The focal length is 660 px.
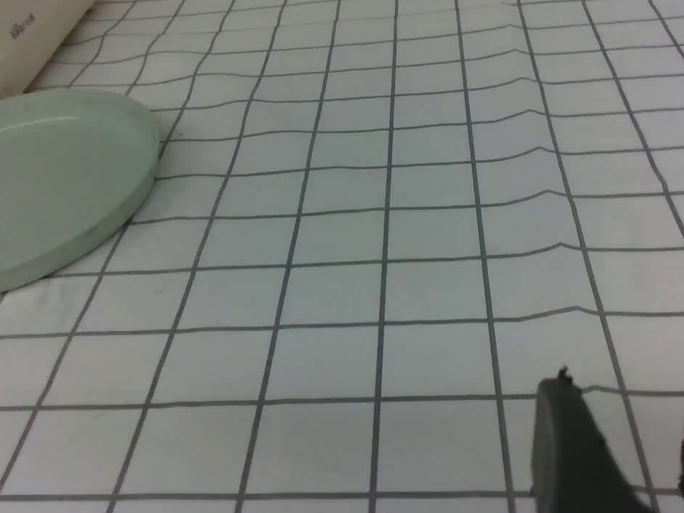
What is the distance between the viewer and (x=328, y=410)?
262 mm

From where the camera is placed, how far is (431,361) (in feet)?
0.895

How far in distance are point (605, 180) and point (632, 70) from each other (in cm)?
12.0

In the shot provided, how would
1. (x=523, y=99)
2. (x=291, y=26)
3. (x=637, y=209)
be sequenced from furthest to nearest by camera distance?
(x=291, y=26) → (x=523, y=99) → (x=637, y=209)

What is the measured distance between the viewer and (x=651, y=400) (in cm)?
24.4

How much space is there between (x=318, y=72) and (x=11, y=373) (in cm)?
28.3

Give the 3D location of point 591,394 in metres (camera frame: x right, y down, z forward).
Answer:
(0.096, 0.053, 0.250)

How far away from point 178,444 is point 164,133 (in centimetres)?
24.1

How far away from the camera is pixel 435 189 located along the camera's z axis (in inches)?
14.09

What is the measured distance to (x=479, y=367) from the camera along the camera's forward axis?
0.267 m

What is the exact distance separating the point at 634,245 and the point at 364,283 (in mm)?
129

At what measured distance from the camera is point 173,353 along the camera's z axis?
0.297 metres

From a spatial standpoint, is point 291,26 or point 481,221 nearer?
point 481,221

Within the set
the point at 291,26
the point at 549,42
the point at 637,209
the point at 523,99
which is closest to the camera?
the point at 637,209

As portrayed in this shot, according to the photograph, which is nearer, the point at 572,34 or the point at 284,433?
the point at 284,433

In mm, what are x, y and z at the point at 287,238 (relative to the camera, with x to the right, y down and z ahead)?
(-28, -9, 344)

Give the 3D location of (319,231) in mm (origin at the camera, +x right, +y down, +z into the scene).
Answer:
(-12, -13, 345)

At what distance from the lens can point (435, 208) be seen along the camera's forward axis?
346 mm

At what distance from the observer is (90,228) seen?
0.349 meters

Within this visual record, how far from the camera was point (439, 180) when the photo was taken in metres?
0.363

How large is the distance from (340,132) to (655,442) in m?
0.257

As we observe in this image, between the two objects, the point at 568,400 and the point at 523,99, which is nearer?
the point at 568,400
